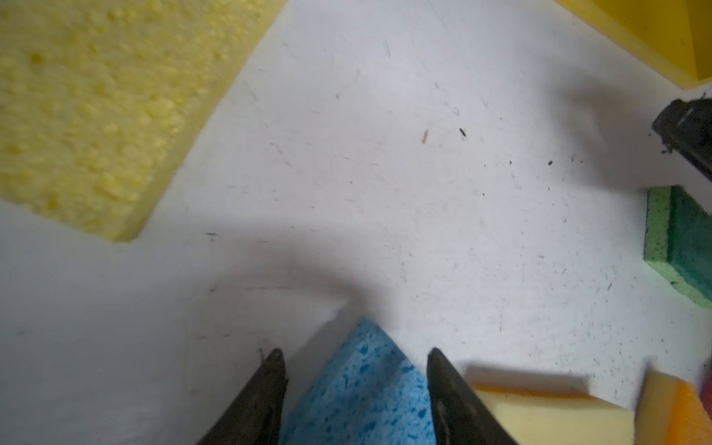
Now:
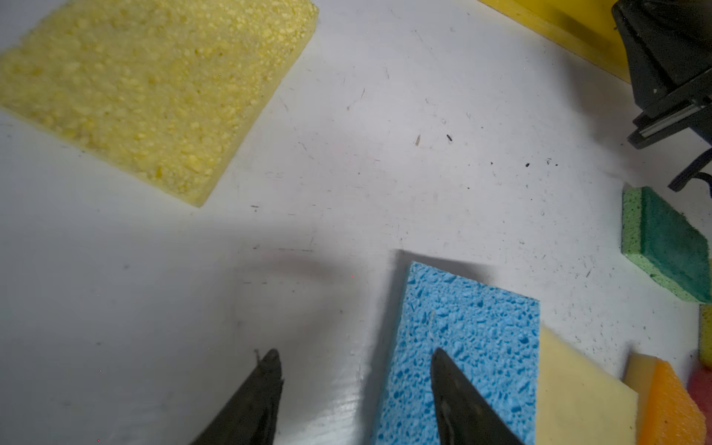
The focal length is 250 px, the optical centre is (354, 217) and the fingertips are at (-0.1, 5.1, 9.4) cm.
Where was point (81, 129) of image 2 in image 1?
out of view
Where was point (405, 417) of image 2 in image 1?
out of view
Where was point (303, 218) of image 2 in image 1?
[277, 246]
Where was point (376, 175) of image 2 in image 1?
[373, 183]
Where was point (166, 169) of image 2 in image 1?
[64, 197]
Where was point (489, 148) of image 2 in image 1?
[508, 143]
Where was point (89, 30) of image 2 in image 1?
out of view
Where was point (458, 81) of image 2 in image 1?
[475, 59]
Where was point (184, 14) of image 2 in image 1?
out of view
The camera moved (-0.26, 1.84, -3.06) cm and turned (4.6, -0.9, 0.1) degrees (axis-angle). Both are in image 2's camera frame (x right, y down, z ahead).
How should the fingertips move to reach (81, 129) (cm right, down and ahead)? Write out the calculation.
In image 1: out of view, so can't triangulate
Depth ≈ 9.2 cm
Right of the camera ≈ -10.1 cm
Down from the camera ≈ -3.0 cm
From the fingertips = (right, down, depth) − fingertips = (-10.1, -3.0, 9.2) − (-0.1, 5.1, 9.4) = (-10.0, -8.1, -0.2) cm
Between the fingers? no
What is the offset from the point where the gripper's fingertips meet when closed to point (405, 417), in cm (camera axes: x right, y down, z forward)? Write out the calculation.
In image 1: out of view, so can't triangulate
Depth ≈ 11.8 cm
Right of the camera ≈ 2.4 cm
Down from the camera ≈ 8.8 cm
From the fingertips = (right, down, depth) − fingertips = (2.4, 8.8, 11.8) − (-0.1, 5.1, 9.4) = (2.5, 3.7, 2.4) cm
Between the fingers? no
